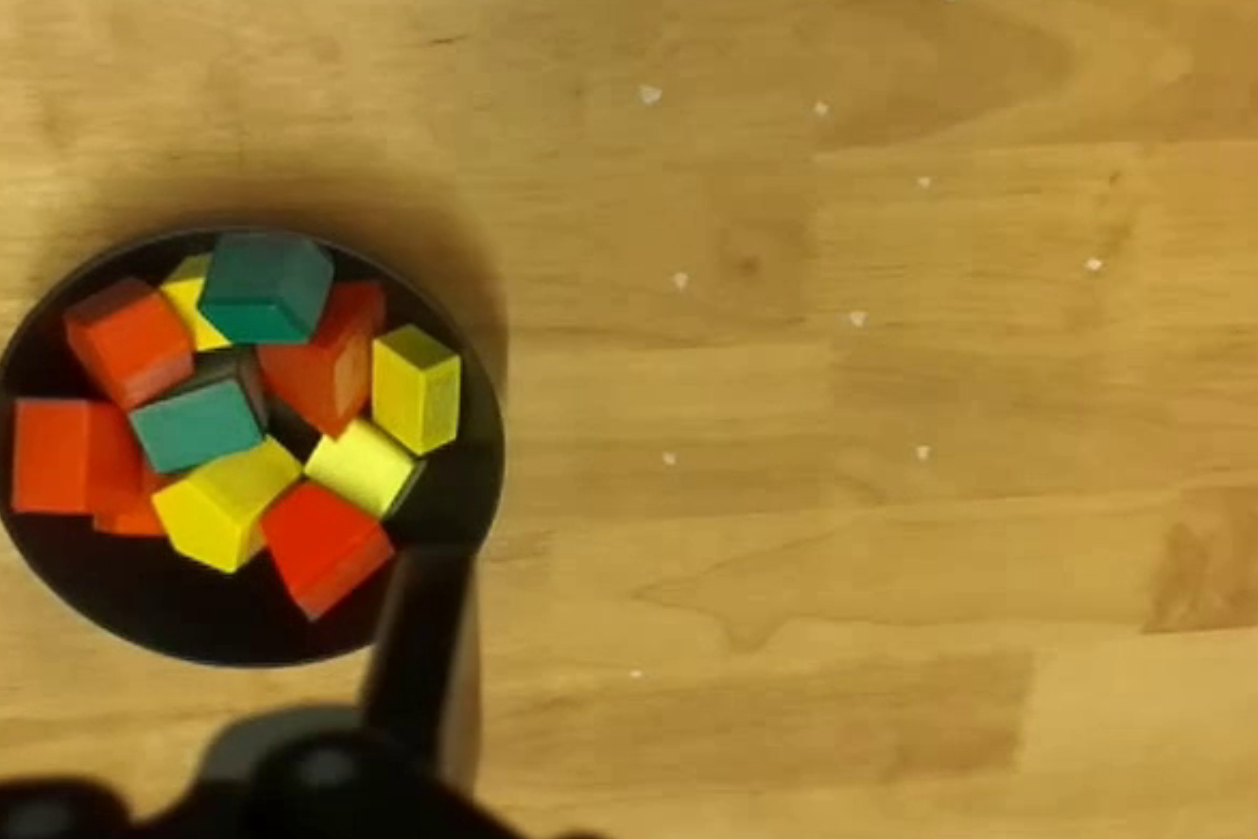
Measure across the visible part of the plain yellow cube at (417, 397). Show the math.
True span: about 4.3 cm
Edge pixels: (417, 330), (417, 452)
Span in the image = 452 - 330 = 122 px
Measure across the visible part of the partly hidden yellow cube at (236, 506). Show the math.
True span: about 5.3 cm
Edge pixels: (172, 545), (300, 469)
Span in the image = sqrt((300 - 172)^2 + (545 - 469)^2) = 149 px
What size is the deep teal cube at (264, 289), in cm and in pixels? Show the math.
True span: about 3.9 cm
Edge pixels: (210, 275), (322, 304)
Span in the image = sqrt((322 - 210)^2 + (304 - 275)^2) = 116 px
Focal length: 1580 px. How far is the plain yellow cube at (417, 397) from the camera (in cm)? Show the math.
Depth = focal length * true span / span in the image = 1580 * 4.3 / 122 = 55.7 cm
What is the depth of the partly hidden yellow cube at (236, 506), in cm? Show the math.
Depth = focal length * true span / span in the image = 1580 * 5.3 / 149 = 56.2 cm
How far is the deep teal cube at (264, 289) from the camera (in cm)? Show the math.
Depth = focal length * true span / span in the image = 1580 * 3.9 / 116 = 53.1 cm
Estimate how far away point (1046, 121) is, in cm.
58.0
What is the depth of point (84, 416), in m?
0.545
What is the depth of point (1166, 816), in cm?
76.5
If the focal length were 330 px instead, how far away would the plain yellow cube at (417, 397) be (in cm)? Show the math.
Depth = focal length * true span / span in the image = 330 * 4.3 / 122 = 11.6 cm
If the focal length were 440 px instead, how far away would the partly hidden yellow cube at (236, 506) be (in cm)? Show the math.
Depth = focal length * true span / span in the image = 440 * 5.3 / 149 = 15.7 cm
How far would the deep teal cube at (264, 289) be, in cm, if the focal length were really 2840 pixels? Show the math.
Depth = focal length * true span / span in the image = 2840 * 3.9 / 116 = 95.5 cm
